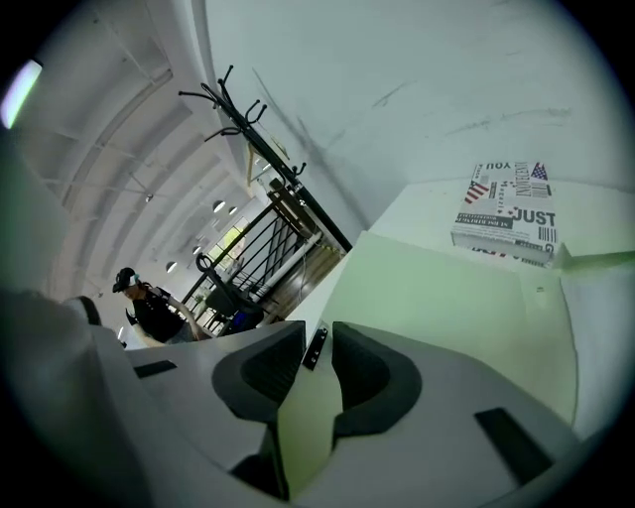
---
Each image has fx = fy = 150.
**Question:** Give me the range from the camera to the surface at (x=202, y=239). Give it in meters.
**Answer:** about 4.92 meters

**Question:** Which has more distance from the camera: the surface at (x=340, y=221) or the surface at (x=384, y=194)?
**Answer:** the surface at (x=340, y=221)

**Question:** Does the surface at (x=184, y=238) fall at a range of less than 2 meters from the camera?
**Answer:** no

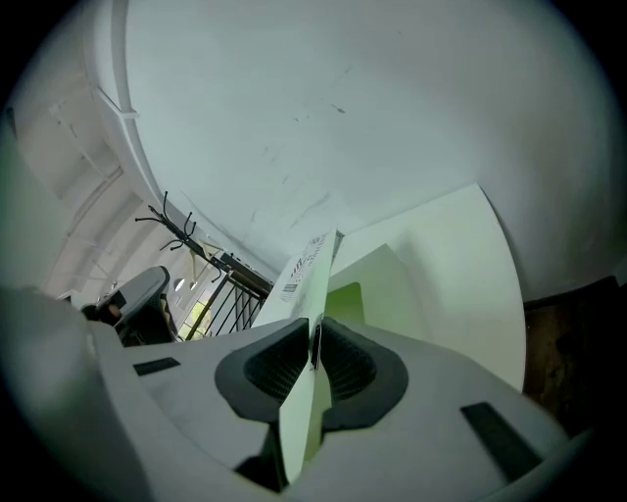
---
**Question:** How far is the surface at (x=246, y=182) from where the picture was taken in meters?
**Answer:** about 0.48 meters

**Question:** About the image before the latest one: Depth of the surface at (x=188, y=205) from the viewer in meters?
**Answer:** about 4.44 meters

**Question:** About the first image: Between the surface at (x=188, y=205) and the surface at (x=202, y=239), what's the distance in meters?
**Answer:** about 1.40 meters

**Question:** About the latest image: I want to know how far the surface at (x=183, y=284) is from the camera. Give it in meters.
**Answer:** about 4.50 meters

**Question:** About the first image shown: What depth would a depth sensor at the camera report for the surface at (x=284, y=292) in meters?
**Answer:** about 2.14 meters

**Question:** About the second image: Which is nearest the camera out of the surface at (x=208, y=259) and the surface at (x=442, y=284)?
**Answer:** the surface at (x=442, y=284)

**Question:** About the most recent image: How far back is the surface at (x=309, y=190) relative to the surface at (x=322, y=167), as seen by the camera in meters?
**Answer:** about 0.07 meters

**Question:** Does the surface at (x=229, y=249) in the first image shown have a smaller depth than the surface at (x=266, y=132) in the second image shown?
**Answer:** no

